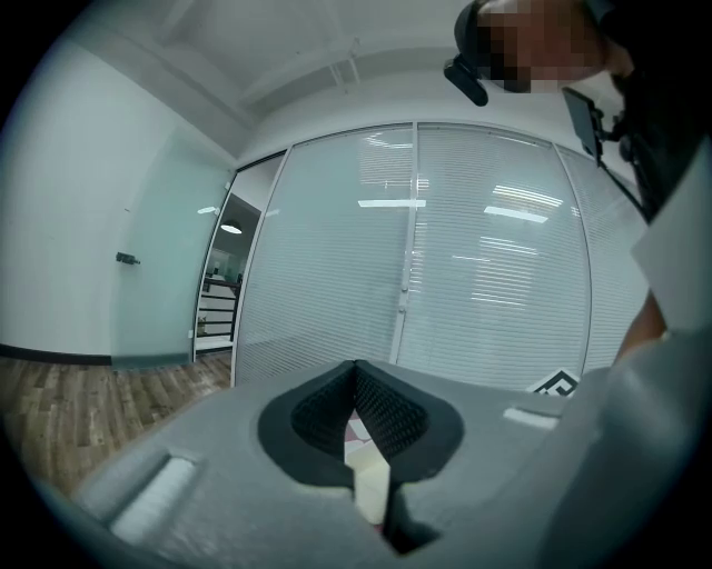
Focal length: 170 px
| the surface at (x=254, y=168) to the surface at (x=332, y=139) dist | 110 centimeters |
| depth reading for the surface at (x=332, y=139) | 114 centimeters |
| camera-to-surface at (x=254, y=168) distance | 158 centimeters |
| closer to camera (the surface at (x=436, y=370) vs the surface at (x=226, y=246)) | The surface at (x=436, y=370) |
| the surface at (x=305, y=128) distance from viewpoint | 128 centimeters |
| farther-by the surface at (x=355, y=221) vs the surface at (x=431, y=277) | 17 centimeters |
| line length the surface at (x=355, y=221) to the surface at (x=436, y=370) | 89 centimeters |
